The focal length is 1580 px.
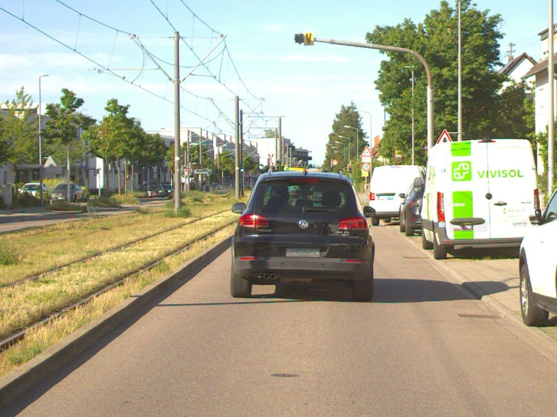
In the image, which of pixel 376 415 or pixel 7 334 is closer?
pixel 376 415

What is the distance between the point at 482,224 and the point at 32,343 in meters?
15.7

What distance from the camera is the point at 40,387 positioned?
11283mm

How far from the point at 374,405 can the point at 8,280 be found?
13622mm

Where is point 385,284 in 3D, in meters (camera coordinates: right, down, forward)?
(1.58, 1.12, 23.34)

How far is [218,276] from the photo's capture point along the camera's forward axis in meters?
24.3

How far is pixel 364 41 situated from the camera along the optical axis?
46.4 m

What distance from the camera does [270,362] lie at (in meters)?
13.4

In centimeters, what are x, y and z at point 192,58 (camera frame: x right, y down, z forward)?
(-333, -581, 6149)

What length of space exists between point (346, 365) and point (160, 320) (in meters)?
3.99

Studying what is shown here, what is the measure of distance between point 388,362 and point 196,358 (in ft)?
5.42

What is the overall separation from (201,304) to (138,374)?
656cm

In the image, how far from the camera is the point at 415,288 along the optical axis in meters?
22.5

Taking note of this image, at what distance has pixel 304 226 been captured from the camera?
19.3m

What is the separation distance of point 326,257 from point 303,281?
0.68 meters

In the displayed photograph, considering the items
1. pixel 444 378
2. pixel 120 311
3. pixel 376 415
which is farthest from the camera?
pixel 120 311

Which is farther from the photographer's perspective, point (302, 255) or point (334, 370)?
point (302, 255)

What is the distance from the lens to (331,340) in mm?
15234

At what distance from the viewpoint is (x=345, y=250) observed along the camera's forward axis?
63.4ft

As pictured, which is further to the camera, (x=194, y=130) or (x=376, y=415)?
(x=194, y=130)

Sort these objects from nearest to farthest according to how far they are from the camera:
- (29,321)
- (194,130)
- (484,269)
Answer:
(29,321) → (484,269) → (194,130)

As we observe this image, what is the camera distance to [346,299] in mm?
20439

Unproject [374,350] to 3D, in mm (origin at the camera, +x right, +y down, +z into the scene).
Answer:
(884, 1300, 14591)
